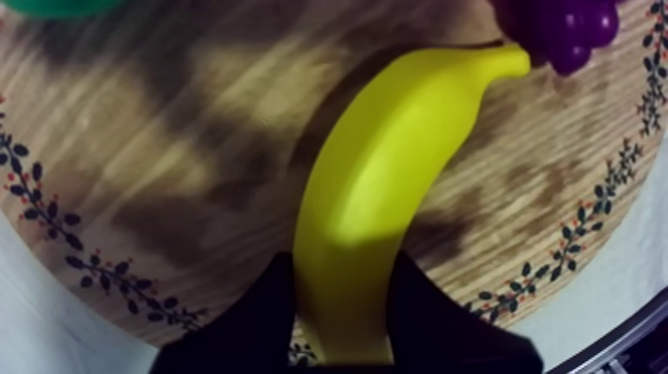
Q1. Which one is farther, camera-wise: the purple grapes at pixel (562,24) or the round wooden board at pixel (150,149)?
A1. the round wooden board

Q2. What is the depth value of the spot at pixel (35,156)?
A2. about 11.4cm

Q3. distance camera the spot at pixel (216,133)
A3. about 13.0cm

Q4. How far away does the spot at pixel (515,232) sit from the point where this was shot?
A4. about 16.1cm

